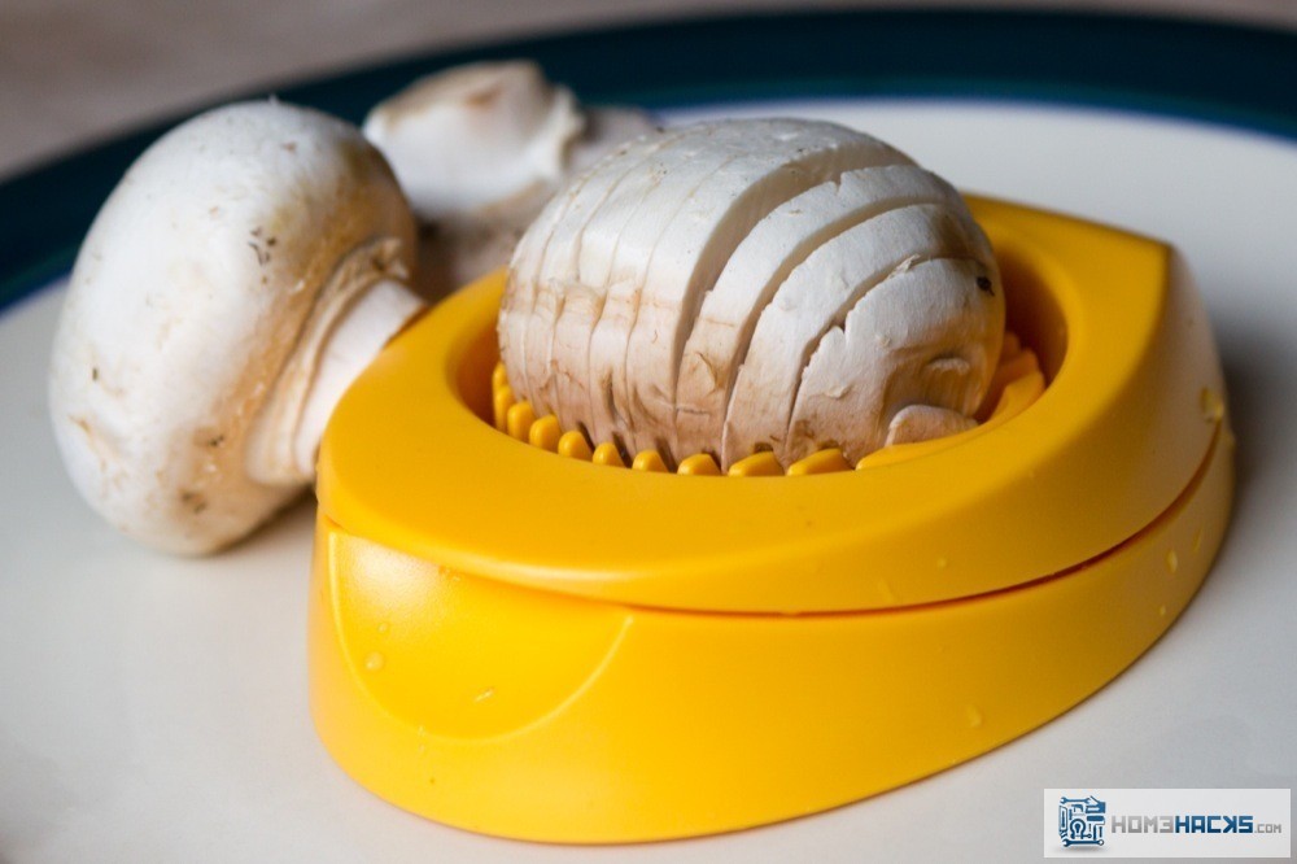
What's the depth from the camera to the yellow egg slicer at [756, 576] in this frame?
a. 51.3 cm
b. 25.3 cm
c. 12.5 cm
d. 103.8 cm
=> b. 25.3 cm
